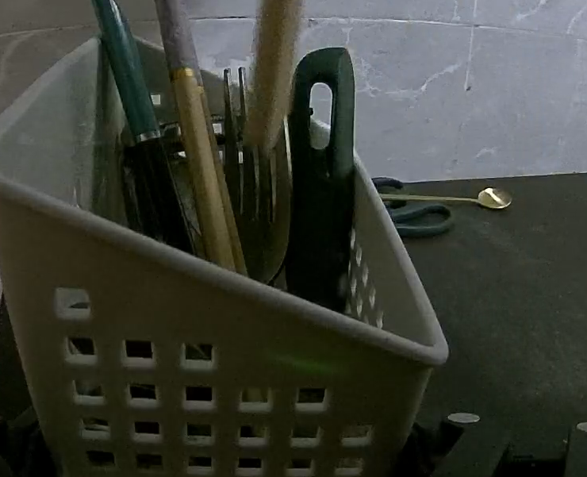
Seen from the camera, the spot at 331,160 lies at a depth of 15 centimeters.
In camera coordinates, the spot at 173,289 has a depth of 8 centimeters.
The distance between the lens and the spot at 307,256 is 15 centimeters.
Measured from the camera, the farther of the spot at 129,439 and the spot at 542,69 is the spot at 542,69.
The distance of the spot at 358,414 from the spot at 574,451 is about 4 centimeters.
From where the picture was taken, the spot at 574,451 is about 8 centimeters away.
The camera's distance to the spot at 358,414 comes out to 10 centimeters.
